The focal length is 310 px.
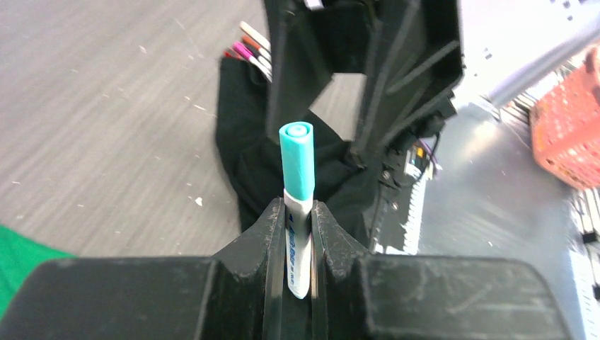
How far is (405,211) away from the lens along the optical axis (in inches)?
19.61

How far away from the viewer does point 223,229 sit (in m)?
0.391

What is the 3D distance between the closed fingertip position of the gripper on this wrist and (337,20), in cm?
12.5

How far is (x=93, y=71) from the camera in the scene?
1.419 ft

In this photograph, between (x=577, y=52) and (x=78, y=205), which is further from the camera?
(x=577, y=52)

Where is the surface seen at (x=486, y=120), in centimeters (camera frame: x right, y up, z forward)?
(43.5, 12.0, 70.7)

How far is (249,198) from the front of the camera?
40.3cm

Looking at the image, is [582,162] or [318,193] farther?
[582,162]

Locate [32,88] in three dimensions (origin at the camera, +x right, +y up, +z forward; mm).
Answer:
(-346, 107, 392)

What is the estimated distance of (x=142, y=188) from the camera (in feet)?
1.248

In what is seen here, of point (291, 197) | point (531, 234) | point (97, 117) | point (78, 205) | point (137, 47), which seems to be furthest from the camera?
point (531, 234)

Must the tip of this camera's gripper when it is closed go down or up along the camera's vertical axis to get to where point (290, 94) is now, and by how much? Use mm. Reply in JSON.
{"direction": "up", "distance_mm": 68}

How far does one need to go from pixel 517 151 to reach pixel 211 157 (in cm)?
67.1

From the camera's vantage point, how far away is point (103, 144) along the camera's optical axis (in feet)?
1.277

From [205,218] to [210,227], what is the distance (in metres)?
0.014

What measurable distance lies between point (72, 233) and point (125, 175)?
3.37 inches

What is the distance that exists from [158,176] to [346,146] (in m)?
0.265

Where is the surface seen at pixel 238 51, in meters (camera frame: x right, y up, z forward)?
(-0.108, 0.210, 0.532)

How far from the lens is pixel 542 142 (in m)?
0.682

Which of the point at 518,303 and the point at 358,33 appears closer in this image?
the point at 518,303

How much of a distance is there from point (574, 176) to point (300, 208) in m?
0.802

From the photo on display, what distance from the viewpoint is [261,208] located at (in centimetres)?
40.1

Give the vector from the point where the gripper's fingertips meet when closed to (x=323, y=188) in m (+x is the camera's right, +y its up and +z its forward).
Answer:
(0.034, -0.003, 0.254)

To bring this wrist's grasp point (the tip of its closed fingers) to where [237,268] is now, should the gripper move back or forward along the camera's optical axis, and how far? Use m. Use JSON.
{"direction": "back", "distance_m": 0.079}

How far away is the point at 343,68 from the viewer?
22.0 centimetres

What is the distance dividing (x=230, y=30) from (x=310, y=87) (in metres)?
0.430

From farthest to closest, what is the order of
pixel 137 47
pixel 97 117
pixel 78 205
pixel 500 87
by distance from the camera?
pixel 500 87, pixel 137 47, pixel 97 117, pixel 78 205
